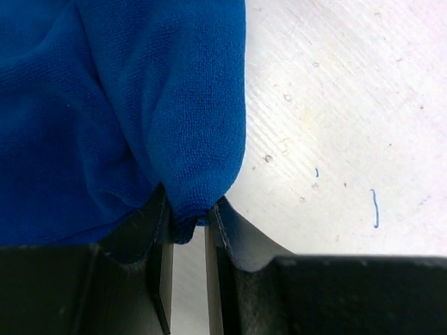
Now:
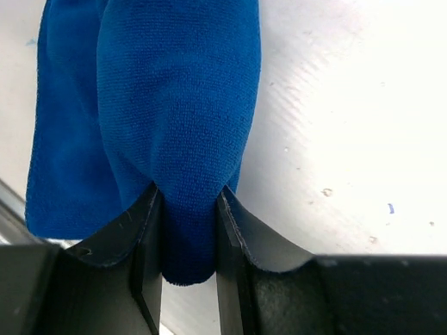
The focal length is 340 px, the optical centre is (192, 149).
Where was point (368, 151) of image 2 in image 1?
[302, 122]
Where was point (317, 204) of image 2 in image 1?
[259, 170]
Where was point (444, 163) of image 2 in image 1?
[357, 135]
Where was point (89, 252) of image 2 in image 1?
on the gripper
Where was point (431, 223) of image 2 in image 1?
[346, 184]
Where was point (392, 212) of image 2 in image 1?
[318, 176]
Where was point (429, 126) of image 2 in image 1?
[348, 103]
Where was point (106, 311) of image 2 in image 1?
on the gripper
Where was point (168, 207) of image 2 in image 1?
moved
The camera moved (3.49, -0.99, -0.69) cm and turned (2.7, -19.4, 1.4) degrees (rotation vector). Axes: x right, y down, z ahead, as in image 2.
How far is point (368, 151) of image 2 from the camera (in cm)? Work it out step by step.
In image 1: (302, 122)
Lens distortion: small
With the camera's turn undone = (302, 122) rotated by (-2.7, 19.4, -1.4) degrees = (450, 130)
Shift in x = 450 - 368 = 82 px
Pixels from centre = 450 - 192 = 258 px
Depth = (focal length × move right - pixels from centre × move ahead) / shift = (340 × 3.49 - 258 × (-0.69)) / 82 = (1186.6 - (-178.02)) / 82 = 1364.62 / 82 = 16.6 cm
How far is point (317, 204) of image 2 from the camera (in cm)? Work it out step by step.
In image 1: (259, 170)
Lens distortion: small
With the camera's turn undone = (259, 170) rotated by (-2.7, 19.4, -1.4) degrees = (394, 187)
Shift in x = 394 - 317 = 77 px
Pixels from centre = 394 - 192 = 202 px
Depth = (focal length × move right - pixels from centre × move ahead) / shift = (340 × 3.49 - 202 × (-0.69)) / 77 = (1186.6 - (-139.38)) / 77 = 1325.98 / 77 = 17.2 cm
